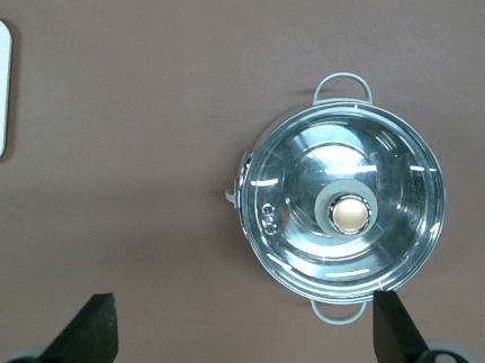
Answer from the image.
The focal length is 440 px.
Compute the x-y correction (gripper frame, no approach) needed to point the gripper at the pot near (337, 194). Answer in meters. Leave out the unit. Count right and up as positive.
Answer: [0.08, -0.03]
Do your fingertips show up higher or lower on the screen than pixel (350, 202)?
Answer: lower
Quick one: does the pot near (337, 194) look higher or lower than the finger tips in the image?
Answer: higher
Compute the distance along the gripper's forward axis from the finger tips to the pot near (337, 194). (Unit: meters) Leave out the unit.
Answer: 0.30
